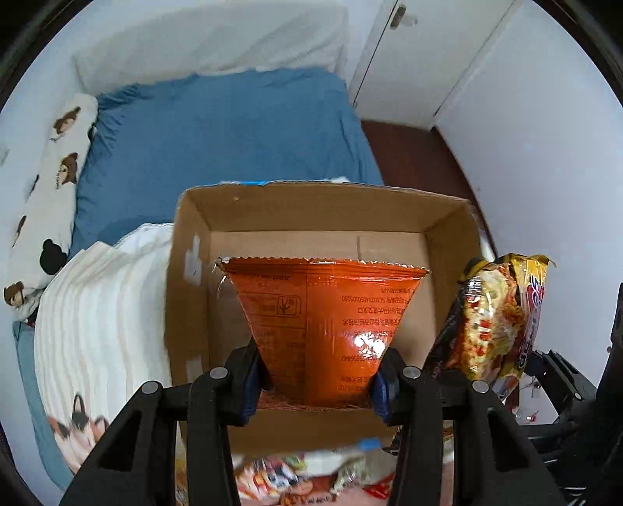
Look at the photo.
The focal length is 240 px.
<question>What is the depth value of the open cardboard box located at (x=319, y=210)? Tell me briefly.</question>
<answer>Roughly 9.4 inches from the viewpoint.</answer>
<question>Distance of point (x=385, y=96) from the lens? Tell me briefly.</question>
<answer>About 52.3 inches from the camera.</answer>
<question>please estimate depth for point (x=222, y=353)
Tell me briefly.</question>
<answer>About 9.1 inches from the camera.</answer>
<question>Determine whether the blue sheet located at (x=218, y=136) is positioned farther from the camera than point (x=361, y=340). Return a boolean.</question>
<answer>True</answer>
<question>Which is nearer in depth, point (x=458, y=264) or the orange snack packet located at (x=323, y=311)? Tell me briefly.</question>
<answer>Looks like the orange snack packet located at (x=323, y=311).</answer>
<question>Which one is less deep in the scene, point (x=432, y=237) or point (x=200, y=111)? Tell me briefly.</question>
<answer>Point (x=432, y=237), by the look of it.</answer>
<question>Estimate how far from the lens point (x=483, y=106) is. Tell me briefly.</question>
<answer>About 42.5 inches.</answer>
